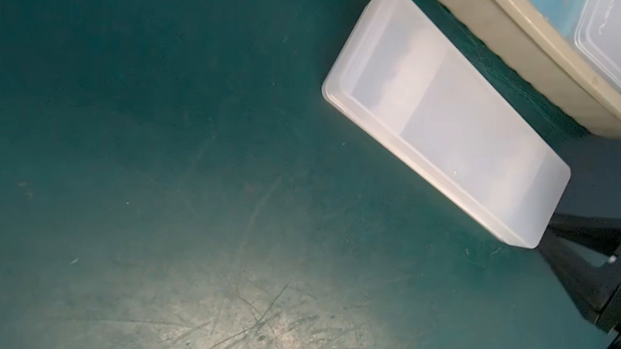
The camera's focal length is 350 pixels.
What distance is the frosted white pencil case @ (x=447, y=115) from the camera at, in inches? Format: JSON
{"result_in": 9.0}
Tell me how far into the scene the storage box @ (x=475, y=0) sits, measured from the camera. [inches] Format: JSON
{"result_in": 8.1}
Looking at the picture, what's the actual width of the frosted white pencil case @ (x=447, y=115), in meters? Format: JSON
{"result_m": 0.074}
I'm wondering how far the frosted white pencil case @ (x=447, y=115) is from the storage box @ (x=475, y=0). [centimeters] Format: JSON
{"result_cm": 6.4}
